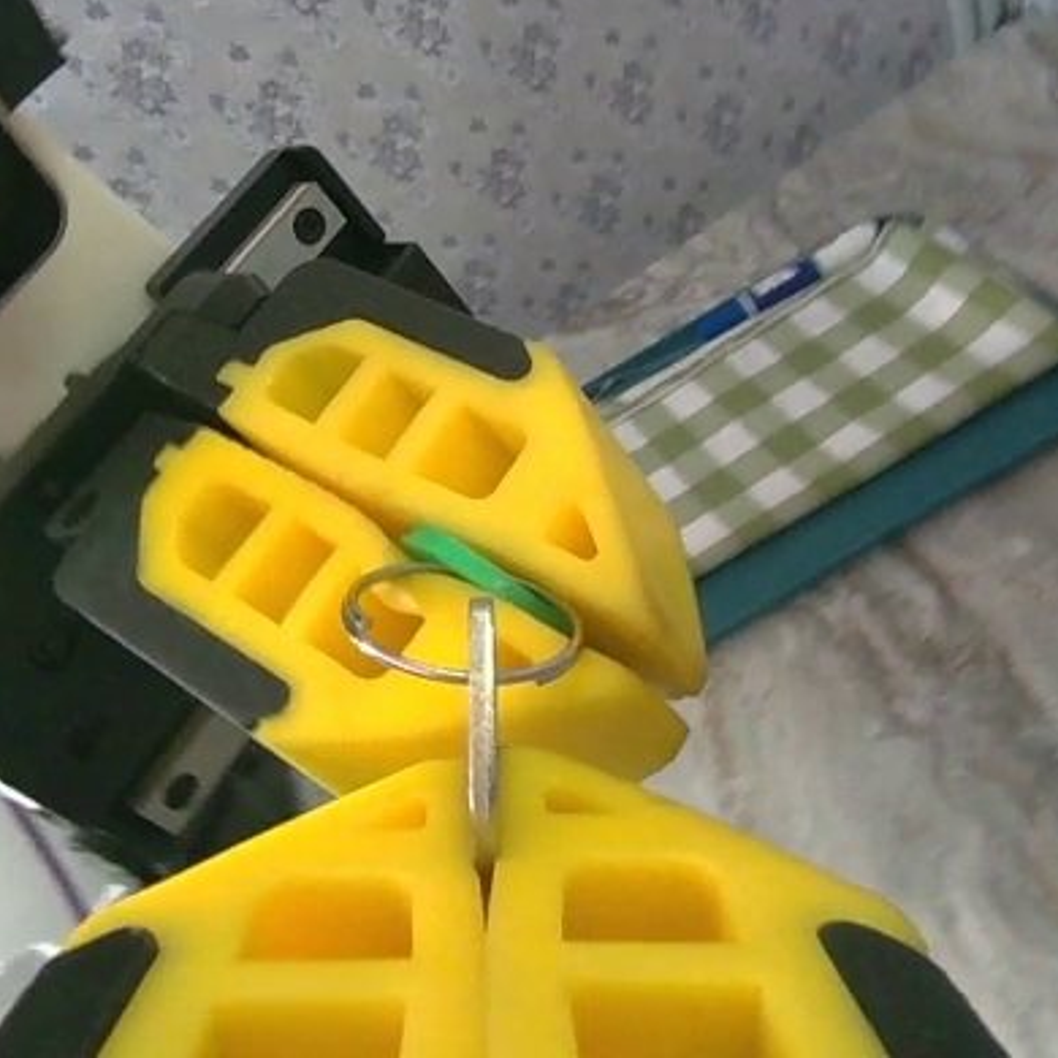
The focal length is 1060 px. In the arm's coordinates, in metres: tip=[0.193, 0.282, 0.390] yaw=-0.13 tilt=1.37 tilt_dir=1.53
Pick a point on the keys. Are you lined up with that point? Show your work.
Keys: at (459, 560)
Going straight down, the gripper lands: below the image
Gap right in the image ~ 0.000 m
Gap up in the image ~ 0.025 m
Image right, in the arm's axes = (cos(yaw), sin(yaw)) = (cos(-0.13), sin(-0.13)) = (0.992, -0.130)
Image up, in the arm's axes = (-sin(yaw), cos(yaw)) = (0.130, 0.992)
Move = gap right * image right + gap up * image up = 0.000 * (0.992, -0.130) + 0.025 * (0.130, 0.992) = (0.003, 0.025) m
New position = tip + move = (0.193, 0.282) + (0.003, 0.025) = (0.196, 0.307) m
Distance to move = sqrt(0.003**2 + 0.025**2) = 0.025 m
Lined up (within 0.02 m)? 0.025 >= 0.02, so no
